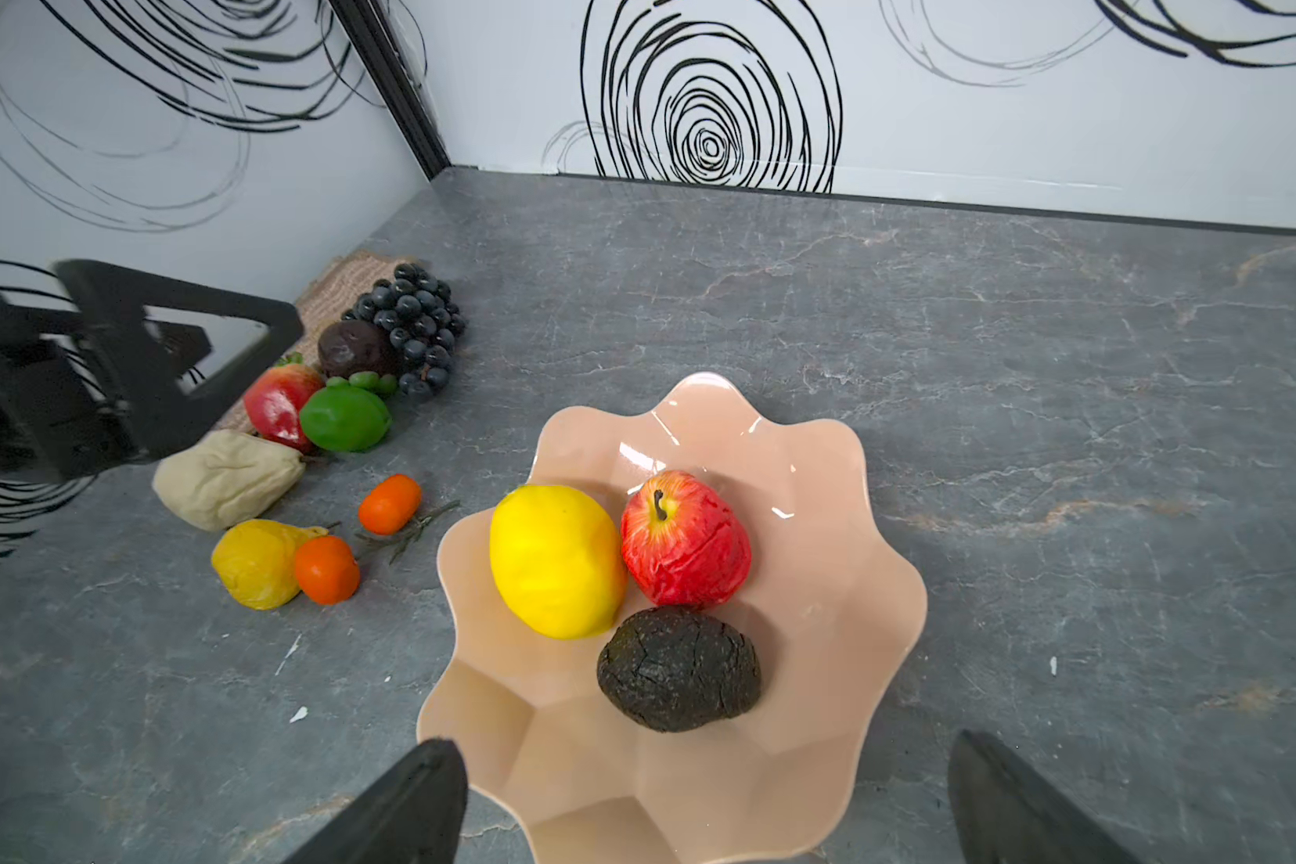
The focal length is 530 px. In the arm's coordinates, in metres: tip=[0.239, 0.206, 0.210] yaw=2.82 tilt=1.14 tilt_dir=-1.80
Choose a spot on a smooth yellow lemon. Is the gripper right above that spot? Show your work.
Smooth yellow lemon: at (558, 560)
Going straight down, the gripper lands at: (766, 833)
Gap right in the picture ≈ -0.094 m
Gap up in the picture ≈ 0.108 m
Picture right, in the arm's axes = (cos(yaw), sin(yaw)) = (cos(2.82), sin(2.82)) = (-0.949, 0.316)
Picture up, in the arm's axes = (-sin(yaw), cos(yaw)) = (-0.316, -0.949)
Move = gap right · picture right + gap up · picture up = -0.094 · (-0.949, 0.316) + 0.108 · (-0.316, -0.949) = (0.055, -0.132) m
Goal = tip + move = (0.239, 0.206) + (0.055, -0.132) = (0.294, 0.074) m
Distance to move = √(0.055² + (-0.132)²) = 0.143 m
Lined up (within 0.02 m)? 0.143 ≥ 0.02, so no
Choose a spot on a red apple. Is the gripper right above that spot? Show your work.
Red apple: at (685, 539)
Going straight down, the gripper lands at: (766, 833)
Gap right in the picture ≈ -0.031 m
Gap up in the picture ≈ 0.117 m
Picture right, in the arm's axes = (cos(yaw), sin(yaw)) = (cos(2.82), sin(2.82)) = (-0.949, 0.316)
Picture up, in the arm's axes = (-sin(yaw), cos(yaw)) = (-0.316, -0.949)
Move = gap right · picture right + gap up · picture up = -0.031 · (-0.949, 0.316) + 0.117 · (-0.316, -0.949) = (-0.008, -0.121) m
Goal = tip + move = (0.239, 0.206) + (-0.008, -0.121) = (0.231, 0.085) m
Distance to move = √((-0.008)² + (-0.121)²) = 0.121 m
Lined up (within 0.02 m)? 0.121 ≥ 0.02, so no
